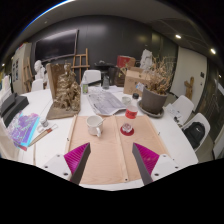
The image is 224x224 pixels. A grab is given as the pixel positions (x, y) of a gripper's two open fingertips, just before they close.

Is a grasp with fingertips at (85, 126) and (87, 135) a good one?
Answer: No

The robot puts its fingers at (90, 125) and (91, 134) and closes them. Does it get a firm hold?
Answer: Yes

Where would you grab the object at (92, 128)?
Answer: [[99, 122], [103, 130]]

